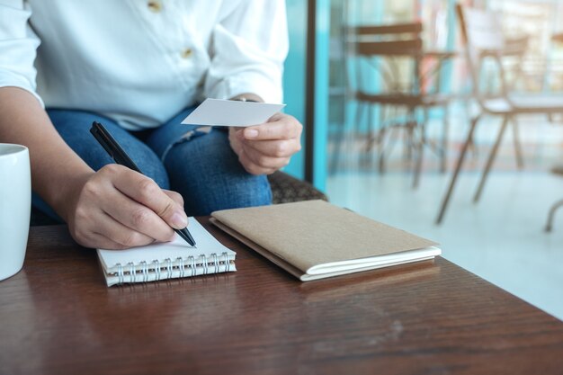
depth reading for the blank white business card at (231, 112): 0.68 m
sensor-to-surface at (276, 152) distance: 0.80 m
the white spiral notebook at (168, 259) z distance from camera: 0.62 m
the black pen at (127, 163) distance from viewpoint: 0.68 m
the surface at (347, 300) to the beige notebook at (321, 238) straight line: 0.10 m
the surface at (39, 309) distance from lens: 0.57 m
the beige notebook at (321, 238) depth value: 0.67 m
